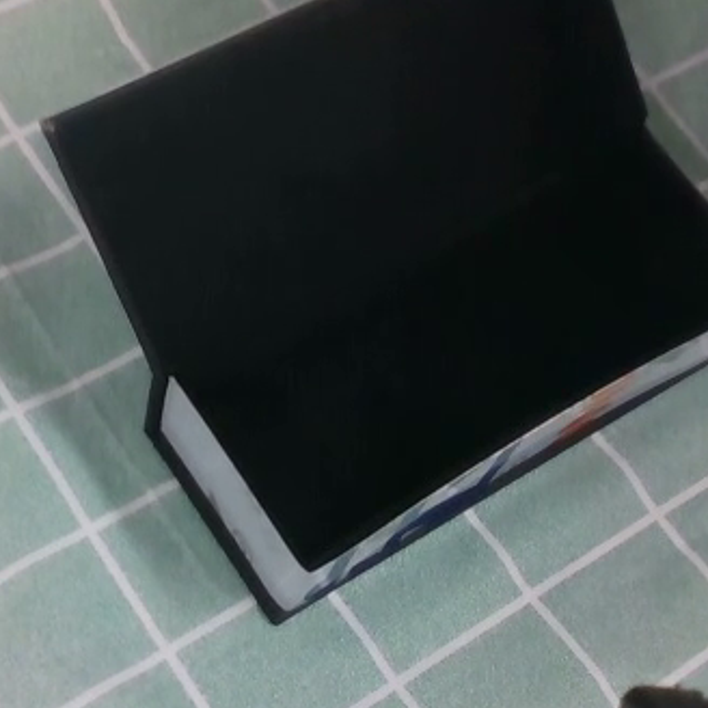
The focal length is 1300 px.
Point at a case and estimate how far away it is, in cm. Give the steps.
Location: (406, 277)
Edges: (152, 377), (643, 96)
Size in pixels = sqrt((643 - 152)^2 + (377 - 96)^2) = 566 px
True size: about 15.6 cm
Distance = focal length * true size / size in pixels = 1300 * 15.6 / 566 = 35.8 cm
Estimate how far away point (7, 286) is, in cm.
37.1
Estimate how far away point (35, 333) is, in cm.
36.7
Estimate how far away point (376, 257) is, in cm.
33.6
